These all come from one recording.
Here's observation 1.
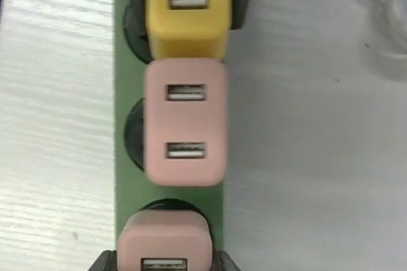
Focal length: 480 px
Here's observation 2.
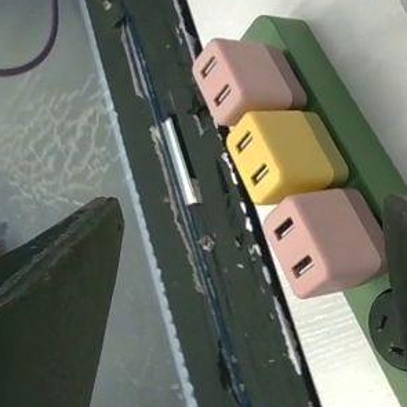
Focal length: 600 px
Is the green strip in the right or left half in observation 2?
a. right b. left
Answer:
a
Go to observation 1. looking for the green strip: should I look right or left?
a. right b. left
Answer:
b
